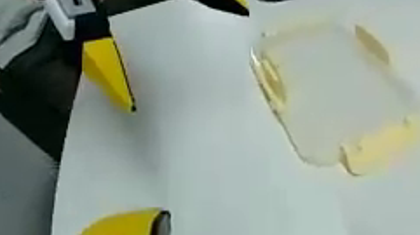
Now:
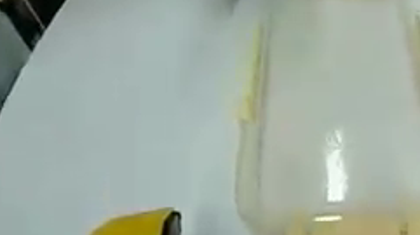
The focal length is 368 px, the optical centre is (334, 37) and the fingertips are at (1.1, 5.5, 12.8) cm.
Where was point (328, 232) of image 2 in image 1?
[366, 140]
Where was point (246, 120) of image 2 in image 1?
[279, 110]
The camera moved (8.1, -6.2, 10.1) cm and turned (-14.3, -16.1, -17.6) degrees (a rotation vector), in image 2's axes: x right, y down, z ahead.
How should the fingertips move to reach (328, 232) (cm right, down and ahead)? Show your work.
In image 1: (366, 140)
Lens distortion: too large to triangulate
Depth ≈ 14.7 cm
Right of the camera ≈ -0.3 cm
Down from the camera ≈ 8.6 cm
From the fingertips = (right, down, depth) − fingertips = (-0.3, 8.6, 14.7) − (1.1, 5.5, 12.8) = (-1.4, 3.1, 1.9) cm
Would closing now pinch that exact spot? no
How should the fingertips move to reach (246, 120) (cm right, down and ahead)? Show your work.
In image 1: (279, 110)
Lens distortion: small
Corrected for the turn = (279, 110) rotated by (14.3, 16.1, 17.6) degrees = (377, 14)
Disparity in x = 377 − 246 = 131 px
Pixels from centre = 377 − 334 = 43 px
Depth = (focal length × move right − pixels from centre × move ahead) ÷ disparity = (368 × 8.1 − 43 × 10.1) ÷ 131 = (2980.8 − 434.3) ÷ 131 = 2546.5 ÷ 131 = 19.4 cm
Right of the camera ≈ -4.9 cm
Down from the camera ≈ 4.6 cm
From the fingertips = (right, down, depth) − fingertips = (-4.9, 4.6, 19.4) − (1.1, 5.5, 12.8) = (-6.0, -0.9, 6.6) cm
Would closing now pinch that exact spot? no
